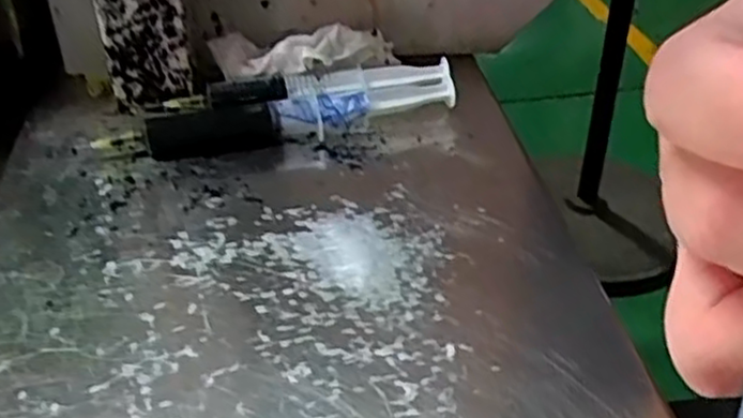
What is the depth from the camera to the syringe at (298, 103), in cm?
38.3
